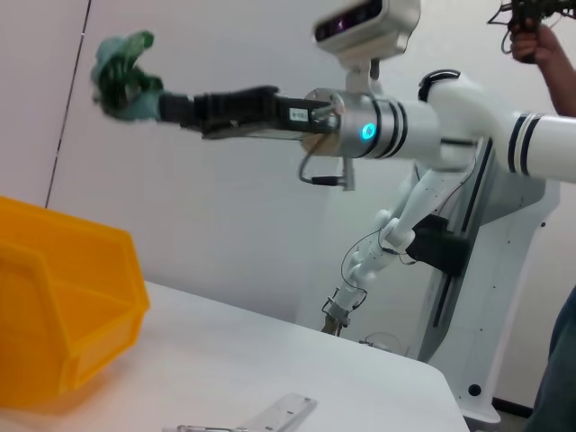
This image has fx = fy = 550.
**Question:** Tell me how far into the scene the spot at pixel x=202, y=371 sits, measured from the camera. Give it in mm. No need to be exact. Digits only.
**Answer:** 537

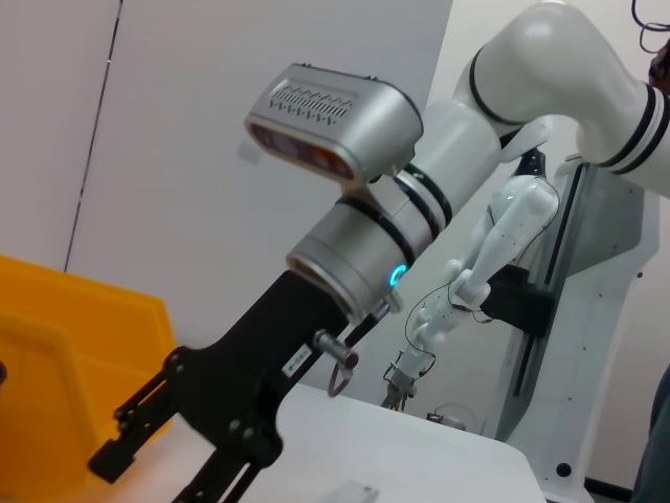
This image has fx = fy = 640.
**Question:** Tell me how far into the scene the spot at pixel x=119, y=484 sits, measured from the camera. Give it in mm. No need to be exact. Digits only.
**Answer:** 452

